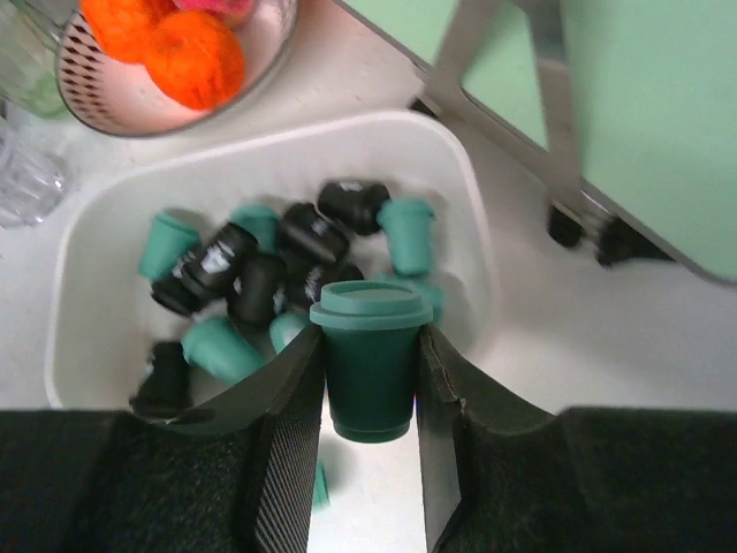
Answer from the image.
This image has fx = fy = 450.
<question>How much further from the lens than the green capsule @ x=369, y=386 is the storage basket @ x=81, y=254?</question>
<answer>14.1 cm, approximately.</answer>
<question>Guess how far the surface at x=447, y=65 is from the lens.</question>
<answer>Somewhere near 26.2 cm.</answer>
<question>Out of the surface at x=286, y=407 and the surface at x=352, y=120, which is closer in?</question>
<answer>The surface at x=286, y=407 is closest.</answer>
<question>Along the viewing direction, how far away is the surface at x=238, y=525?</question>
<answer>6.5 cm from the camera.</answer>
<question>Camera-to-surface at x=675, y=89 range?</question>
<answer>19.2 cm from the camera.</answer>
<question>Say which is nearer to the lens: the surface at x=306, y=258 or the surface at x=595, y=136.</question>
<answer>The surface at x=595, y=136 is closer.</answer>
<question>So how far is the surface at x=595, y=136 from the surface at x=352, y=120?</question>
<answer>Straight line: 13.0 cm.</answer>
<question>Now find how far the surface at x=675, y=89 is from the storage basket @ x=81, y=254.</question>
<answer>They're about 32.6 cm apart.</answer>
